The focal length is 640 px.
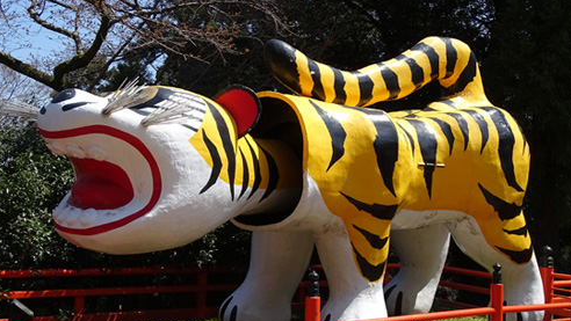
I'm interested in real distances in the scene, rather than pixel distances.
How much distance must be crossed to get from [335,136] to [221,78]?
702 centimetres

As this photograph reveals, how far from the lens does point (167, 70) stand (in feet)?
45.8

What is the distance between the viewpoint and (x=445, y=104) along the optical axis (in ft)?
22.9

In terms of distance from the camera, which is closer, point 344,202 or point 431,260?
point 344,202

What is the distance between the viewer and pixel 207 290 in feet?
26.5

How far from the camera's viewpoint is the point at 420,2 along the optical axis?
13.2 meters

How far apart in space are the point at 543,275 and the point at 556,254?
4.84 m

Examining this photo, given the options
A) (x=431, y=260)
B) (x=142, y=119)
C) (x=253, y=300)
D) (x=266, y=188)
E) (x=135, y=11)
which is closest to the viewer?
(x=142, y=119)

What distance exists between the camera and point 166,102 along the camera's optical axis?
15.1ft

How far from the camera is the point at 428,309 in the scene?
24.8 ft

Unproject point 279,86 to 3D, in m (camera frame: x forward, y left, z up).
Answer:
(12.02, 0.12, 1.39)

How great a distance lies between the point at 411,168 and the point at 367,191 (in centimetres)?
56

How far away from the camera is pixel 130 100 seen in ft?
14.5

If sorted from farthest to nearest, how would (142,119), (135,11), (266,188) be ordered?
(135,11) > (266,188) > (142,119)

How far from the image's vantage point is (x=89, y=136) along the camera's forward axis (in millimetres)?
4343

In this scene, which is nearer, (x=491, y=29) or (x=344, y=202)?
(x=344, y=202)

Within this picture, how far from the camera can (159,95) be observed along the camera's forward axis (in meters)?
4.66

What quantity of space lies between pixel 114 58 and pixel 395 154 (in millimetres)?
6169

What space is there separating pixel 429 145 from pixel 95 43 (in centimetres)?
523

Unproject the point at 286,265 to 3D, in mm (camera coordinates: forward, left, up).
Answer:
(6416, -6, -1053)

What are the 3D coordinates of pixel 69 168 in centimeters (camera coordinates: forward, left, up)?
(752, 253, -10)

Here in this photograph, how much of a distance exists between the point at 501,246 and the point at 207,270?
355 centimetres

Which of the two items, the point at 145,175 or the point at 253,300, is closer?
the point at 145,175
